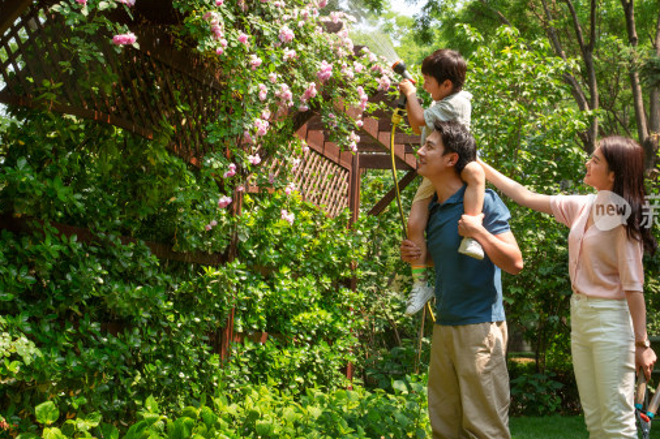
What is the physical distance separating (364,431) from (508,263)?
80.4 inches

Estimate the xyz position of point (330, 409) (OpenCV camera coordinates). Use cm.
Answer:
(1, 109, 483)

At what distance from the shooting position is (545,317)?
1074 centimetres

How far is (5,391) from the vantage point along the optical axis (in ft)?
12.1

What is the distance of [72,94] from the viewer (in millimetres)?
3991

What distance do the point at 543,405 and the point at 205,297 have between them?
268 inches

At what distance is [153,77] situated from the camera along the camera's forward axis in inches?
180

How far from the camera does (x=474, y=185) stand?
335 cm

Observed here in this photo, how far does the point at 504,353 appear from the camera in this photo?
3.40 m

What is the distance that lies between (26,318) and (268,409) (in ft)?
4.67

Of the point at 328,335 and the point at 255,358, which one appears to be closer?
the point at 255,358

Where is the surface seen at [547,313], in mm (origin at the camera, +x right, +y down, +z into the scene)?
(2814, 1217, 10826)

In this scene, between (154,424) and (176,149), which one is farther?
(176,149)

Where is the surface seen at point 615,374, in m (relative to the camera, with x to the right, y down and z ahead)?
(1.09, 0.59, 3.19)

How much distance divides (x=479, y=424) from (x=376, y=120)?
511 centimetres

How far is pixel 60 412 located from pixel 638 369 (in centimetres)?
259

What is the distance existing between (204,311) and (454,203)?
1892 mm

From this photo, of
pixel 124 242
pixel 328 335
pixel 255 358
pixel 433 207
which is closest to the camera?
pixel 433 207

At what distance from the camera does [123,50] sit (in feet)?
14.1

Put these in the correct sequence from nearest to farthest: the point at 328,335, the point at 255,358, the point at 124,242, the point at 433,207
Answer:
the point at 433,207, the point at 124,242, the point at 255,358, the point at 328,335

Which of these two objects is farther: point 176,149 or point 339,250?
point 339,250

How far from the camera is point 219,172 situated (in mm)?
4781

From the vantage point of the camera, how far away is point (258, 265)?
557 centimetres
